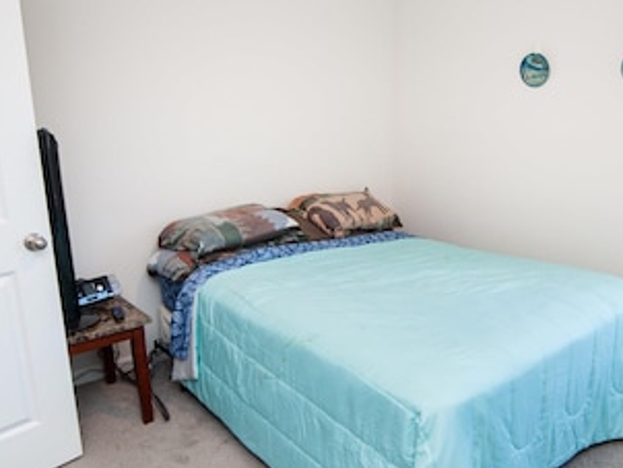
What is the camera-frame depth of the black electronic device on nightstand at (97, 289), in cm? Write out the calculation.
Edges: (76, 294), (119, 287)
Real size across the view ≈ 19.6 cm
Apparent size = √((119 − 76)² + (294 − 287)²) = 44 px
Focal length ≈ 540 px
Distance = focal length × real size ÷ apparent size = 540 × 19.6 ÷ 44 = 240.5 cm
